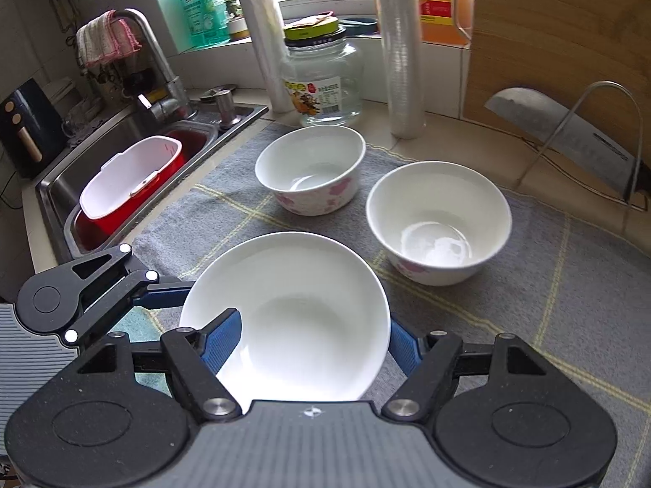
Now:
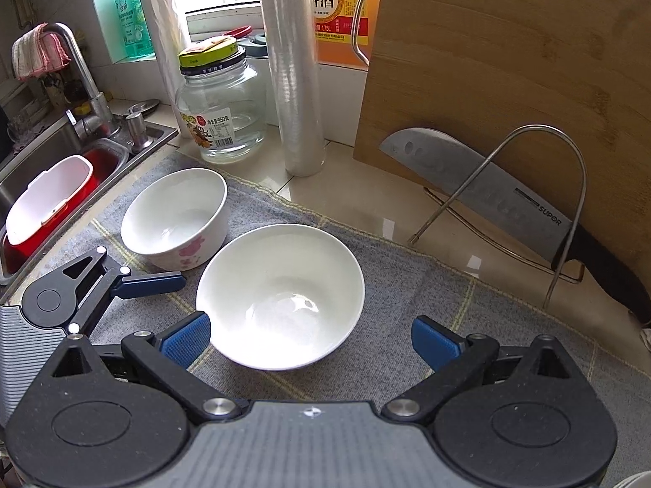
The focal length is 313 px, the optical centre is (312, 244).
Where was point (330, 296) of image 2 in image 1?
[470, 223]
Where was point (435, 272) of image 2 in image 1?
[538, 208]
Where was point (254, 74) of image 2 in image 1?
[353, 50]
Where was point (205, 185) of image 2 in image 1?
[332, 140]
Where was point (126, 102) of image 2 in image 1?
[195, 90]
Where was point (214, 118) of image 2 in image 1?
[324, 86]
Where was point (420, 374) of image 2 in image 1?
[547, 286]
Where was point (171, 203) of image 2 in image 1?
[297, 158]
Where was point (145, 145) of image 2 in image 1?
[234, 122]
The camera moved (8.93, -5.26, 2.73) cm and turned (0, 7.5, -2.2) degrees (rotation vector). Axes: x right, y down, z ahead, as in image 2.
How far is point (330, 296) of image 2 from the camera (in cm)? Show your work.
Match in image 1: (470, 223)
Lens distortion: too large to triangulate
Depth ~ 23.2 cm
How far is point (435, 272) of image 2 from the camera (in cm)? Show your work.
Match in image 1: (538, 208)
Lens distortion: too large to triangulate
Depth ~ 25.7 cm
